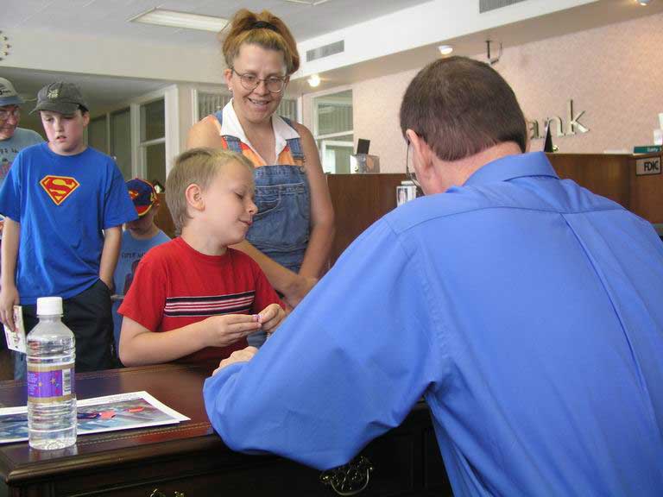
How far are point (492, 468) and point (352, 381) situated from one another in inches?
7.2

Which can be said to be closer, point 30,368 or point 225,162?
point 30,368

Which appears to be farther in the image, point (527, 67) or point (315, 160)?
point (527, 67)

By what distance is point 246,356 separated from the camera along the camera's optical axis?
4.09ft

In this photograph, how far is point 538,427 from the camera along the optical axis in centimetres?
83

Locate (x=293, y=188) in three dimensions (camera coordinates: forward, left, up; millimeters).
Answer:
(2051, 98, 157)

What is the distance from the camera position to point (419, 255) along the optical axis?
0.88 m

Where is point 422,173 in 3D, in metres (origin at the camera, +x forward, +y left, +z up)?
(1.09, -0.13, 0.10)

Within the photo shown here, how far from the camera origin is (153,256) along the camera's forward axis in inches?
65.6

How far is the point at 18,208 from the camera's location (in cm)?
268

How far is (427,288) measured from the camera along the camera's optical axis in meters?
0.87

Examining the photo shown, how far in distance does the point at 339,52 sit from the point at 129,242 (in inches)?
274

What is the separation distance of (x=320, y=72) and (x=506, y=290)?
979cm

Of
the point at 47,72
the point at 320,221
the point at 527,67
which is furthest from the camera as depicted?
the point at 47,72

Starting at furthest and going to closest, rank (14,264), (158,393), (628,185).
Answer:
1. (628,185)
2. (14,264)
3. (158,393)

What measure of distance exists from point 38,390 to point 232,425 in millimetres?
281

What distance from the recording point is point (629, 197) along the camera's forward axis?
5.59 m

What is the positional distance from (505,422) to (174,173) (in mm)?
1170

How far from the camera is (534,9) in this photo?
23.6ft

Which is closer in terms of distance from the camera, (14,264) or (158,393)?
(158,393)

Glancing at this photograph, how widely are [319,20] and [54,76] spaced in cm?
366

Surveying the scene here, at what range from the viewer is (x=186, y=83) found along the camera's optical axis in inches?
440

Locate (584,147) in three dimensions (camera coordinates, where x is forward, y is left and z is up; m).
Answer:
(7.74, -2.51, 0.99)
